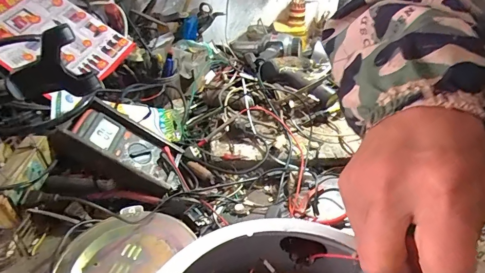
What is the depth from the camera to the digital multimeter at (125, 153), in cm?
63.1
